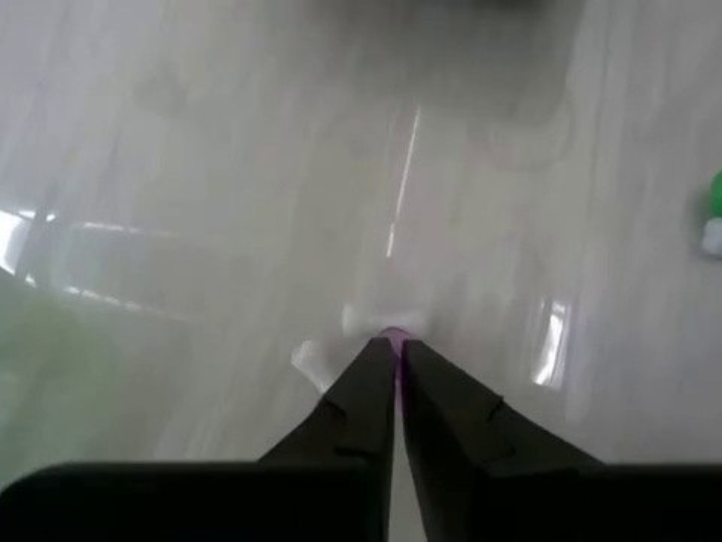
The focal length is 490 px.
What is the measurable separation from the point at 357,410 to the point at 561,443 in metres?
0.028

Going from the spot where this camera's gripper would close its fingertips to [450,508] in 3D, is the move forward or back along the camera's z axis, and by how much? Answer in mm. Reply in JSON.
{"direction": "back", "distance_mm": 39}

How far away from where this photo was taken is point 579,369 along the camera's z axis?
0.127m

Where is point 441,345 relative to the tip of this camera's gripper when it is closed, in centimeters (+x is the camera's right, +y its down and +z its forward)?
(1.4, 0.0, 2.5)

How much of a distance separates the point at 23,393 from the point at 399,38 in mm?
167

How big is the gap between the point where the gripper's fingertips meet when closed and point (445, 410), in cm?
3.8

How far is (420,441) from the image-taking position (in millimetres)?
85

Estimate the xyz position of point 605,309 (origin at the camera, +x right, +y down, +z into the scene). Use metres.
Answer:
(0.065, 0.010, 0.129)

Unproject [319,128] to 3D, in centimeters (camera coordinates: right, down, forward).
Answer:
(-1.3, -4.6, 15.6)

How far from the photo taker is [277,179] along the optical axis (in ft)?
0.508

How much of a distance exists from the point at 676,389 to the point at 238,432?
117 mm

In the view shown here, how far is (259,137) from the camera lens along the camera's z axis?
15.9 centimetres

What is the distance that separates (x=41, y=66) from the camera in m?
0.184

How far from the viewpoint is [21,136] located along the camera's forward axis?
177 mm

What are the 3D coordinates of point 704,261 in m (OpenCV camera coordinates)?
(0.090, -0.003, 0.128)

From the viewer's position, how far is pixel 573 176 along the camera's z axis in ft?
0.455

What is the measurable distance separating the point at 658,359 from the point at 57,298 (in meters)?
0.180

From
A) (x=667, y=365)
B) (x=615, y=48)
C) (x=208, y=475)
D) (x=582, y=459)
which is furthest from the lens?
(x=615, y=48)

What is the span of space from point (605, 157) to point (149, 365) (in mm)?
147

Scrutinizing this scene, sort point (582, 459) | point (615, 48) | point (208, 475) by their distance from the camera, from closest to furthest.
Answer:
point (208, 475)
point (582, 459)
point (615, 48)

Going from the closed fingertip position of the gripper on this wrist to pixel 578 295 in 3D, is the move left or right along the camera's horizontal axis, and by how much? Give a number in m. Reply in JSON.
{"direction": "right", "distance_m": 0.050}

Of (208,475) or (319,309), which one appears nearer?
(208,475)

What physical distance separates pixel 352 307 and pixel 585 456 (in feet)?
0.285

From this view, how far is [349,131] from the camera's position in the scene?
0.506 ft

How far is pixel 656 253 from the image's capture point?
13.0 centimetres

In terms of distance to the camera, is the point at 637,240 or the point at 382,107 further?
the point at 382,107

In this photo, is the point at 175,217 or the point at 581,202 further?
the point at 175,217
